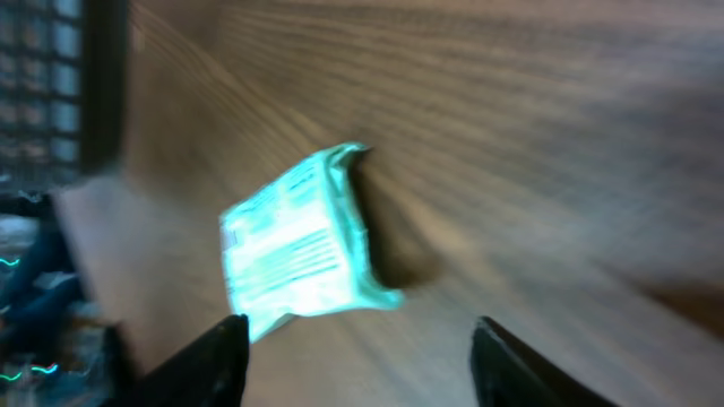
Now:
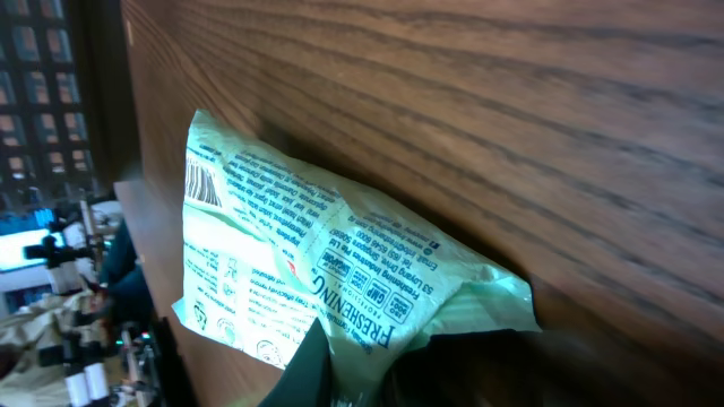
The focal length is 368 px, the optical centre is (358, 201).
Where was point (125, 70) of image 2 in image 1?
[123, 73]
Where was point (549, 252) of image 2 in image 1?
[521, 183]
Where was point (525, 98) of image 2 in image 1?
[511, 101]
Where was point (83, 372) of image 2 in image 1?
out of view
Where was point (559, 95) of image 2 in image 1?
[529, 99]
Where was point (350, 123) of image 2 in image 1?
[390, 116]
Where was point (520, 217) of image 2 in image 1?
[506, 165]
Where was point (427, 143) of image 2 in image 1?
[449, 127]
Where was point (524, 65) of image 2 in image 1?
[511, 84]
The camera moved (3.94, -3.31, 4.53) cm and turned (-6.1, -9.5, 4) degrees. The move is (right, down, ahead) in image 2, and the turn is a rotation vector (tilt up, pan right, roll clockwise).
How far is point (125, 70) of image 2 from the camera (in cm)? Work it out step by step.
Same point in image 1: (123, 73)
Lens distortion: small
Without the rotation = (123, 73) rotated by (6.1, 9.5, -4) degrees = (185, 55)
Disparity in x = 185 − 125 = 60 px
Pixels from centre = 185 − 358 = -173 px
Depth = (focal length × move right − pixels from centre × move ahead) ÷ disparity = (368 × 3.94 − (-173) × 4.53) ÷ 60 = (1449.92 − (-783.69)) ÷ 60 = 2233.61 ÷ 60 = 37.2 cm
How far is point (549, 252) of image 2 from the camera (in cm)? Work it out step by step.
Same point in image 1: (521, 183)
Lens distortion: small
Without the rotation = (521, 183) rotated by (6.1, 9.5, -4) degrees = (600, 125)
Disparity in y = 125 − 252 = -127 px
Pixels from centre = 125 − 201 = -76 px
Depth = (focal length × move down − pixels from centre × move ahead) ÷ disparity = (368 × (-3.31) − (-76) × 4.53) ÷ (-127) = (-1218.08 − (-344.28)) ÷ (-127) = -873.8 ÷ (-127) = 6.9 cm
